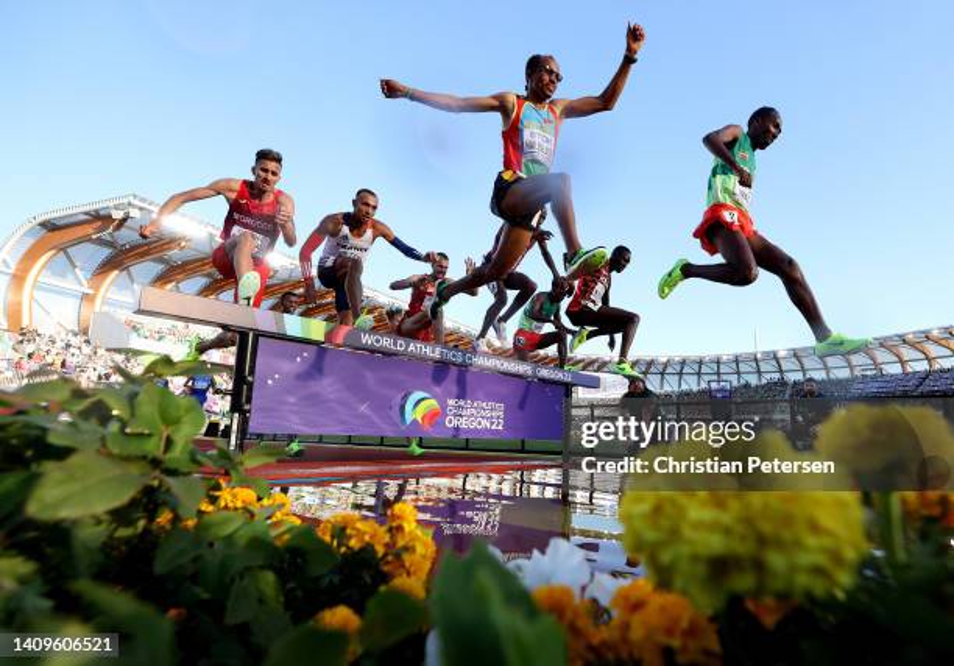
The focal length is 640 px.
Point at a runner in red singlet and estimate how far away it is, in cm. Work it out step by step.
Pixel: (530, 159)
Opposite edges: (499, 278), (552, 56)
Size in pixels = sqrt((552 - 499)^2 + (278 - 56)^2) = 228 px
True size: about 124.1 cm
Depth = focal length * true size / size in pixels = 640 * 124.1 / 228 = 348.4 cm
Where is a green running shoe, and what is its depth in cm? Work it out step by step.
Pixel: (840, 345)
Opposite edges: (816, 348), (870, 342)
Size in pixels = sqrt((870 - 816)^2 + (348 - 342)^2) = 54 px
True size: about 27.4 cm
Depth = focal length * true size / size in pixels = 640 * 27.4 / 54 = 324.7 cm
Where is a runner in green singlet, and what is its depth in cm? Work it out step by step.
Pixel: (742, 234)
Opposite edges: (711, 131), (817, 353)
Size in pixels = sqrt((817 - 711)^2 + (353 - 131)^2) = 246 px
True size: about 130.6 cm
Depth = focal length * true size / size in pixels = 640 * 130.6 / 246 = 339.8 cm
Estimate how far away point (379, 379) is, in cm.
407.9
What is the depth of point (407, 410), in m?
4.20
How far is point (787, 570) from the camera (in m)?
0.88
